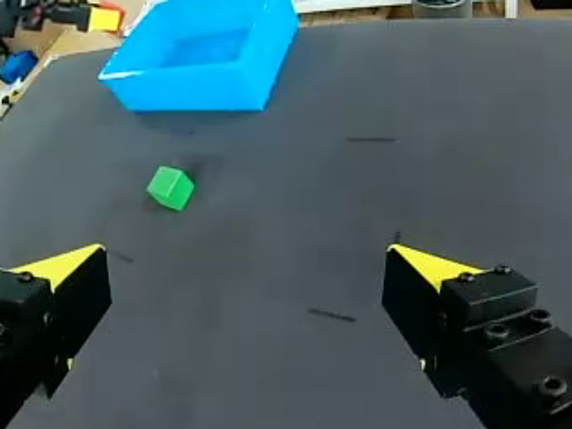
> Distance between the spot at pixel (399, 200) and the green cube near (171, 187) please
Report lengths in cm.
20.7 cm
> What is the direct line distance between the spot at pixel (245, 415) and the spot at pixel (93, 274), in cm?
20.6 cm
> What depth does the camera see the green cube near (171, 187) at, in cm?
35.4 cm
